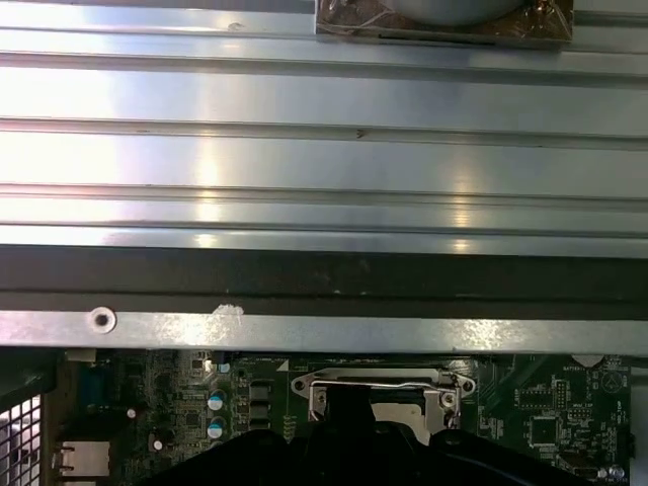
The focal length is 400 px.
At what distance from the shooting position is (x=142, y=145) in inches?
9.71

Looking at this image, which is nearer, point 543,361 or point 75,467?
point 75,467

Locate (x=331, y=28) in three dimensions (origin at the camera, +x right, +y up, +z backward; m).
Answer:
(0.006, 0.132, -0.241)

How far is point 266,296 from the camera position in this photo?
0.240 feet

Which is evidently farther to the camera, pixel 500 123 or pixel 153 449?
pixel 500 123

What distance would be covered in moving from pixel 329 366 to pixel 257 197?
11.1 cm

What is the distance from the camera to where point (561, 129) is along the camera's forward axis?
0.835 ft

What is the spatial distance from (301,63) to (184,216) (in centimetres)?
11.9

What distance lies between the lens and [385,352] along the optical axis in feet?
0.246

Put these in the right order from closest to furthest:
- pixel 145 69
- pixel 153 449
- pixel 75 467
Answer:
pixel 75 467, pixel 153 449, pixel 145 69

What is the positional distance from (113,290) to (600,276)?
0.091 metres

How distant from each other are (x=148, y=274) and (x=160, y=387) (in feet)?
0.569

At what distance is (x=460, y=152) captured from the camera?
255 millimetres

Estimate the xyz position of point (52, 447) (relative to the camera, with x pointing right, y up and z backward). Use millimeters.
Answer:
(-127, -94, -187)

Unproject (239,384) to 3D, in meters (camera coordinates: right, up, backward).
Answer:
(-0.045, -0.075, -0.221)

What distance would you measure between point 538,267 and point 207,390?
19.3 cm

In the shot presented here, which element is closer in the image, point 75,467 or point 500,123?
point 75,467

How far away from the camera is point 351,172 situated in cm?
25.3

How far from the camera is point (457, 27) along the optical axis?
0.243 metres

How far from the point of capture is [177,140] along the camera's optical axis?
0.812 ft

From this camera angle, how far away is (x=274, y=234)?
0.829 feet

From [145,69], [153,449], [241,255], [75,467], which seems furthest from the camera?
[145,69]

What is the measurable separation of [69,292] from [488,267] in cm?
7.7
